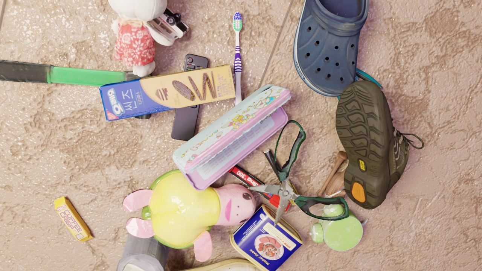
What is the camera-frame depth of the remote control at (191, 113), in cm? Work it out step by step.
Opposite edges: (197, 55), (182, 140)
Real size across the view ≈ 15.2 cm
Size in pixels = √((197 - 182)² + (140 - 55)²) = 86 px
Focal length ≈ 350 px
Depth = focal length × real size / size in pixels = 350 × 15.2 / 86 = 61.9 cm
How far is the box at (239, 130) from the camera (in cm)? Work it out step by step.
Opposite edges: (183, 174), (289, 91)
Real size across the view ≈ 22.0 cm
Size in pixels = √((289 - 183)² + (174 - 91)²) = 135 px
Depth = focal length × real size / size in pixels = 350 × 22.0 / 135 = 57.0 cm
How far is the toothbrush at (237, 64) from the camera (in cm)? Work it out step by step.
Opposite edges: (237, 12), (237, 104)
Real size across the view ≈ 16.1 cm
Size in pixels = 104 - 12 = 92 px
Depth = focal length × real size / size in pixels = 350 × 16.1 / 92 = 61.3 cm
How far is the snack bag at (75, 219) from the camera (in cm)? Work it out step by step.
Opposite edges: (57, 198), (87, 240)
Real size across the view ≈ 9.6 cm
Size in pixels = √((87 - 57)² + (240 - 198)²) = 52 px
Depth = focal length × real size / size in pixels = 350 × 9.6 / 52 = 64.6 cm
